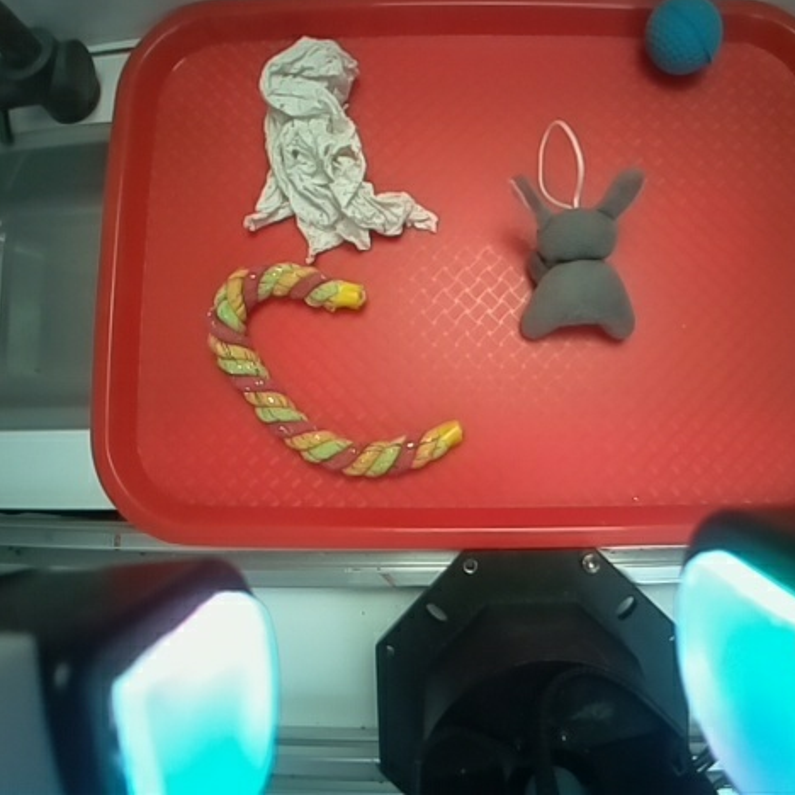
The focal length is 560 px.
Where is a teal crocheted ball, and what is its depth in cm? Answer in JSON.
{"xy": [683, 31], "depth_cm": 28.6}
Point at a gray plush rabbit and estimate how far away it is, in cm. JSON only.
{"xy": [578, 269], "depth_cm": 26.9}
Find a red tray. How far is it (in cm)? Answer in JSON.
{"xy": [765, 422], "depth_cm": 29.8}
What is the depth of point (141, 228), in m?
0.30
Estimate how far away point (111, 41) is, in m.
0.32
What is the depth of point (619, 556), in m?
0.29
